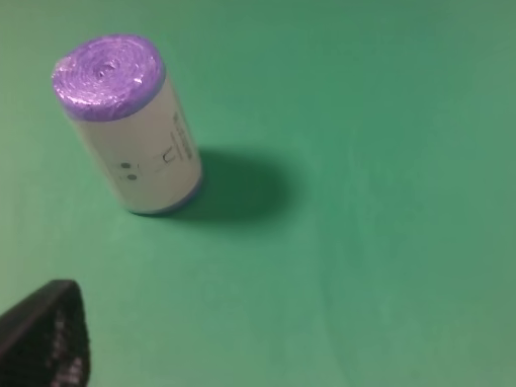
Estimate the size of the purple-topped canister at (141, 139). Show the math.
True span: about 12.5 cm
Edge pixels: (89, 40), (177, 206)
Apparent span = sqrt((177 - 89)^2 + (206 - 40)^2) = 188 px
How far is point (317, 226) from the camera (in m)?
0.42
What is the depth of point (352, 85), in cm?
50.3
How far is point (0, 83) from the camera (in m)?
0.53
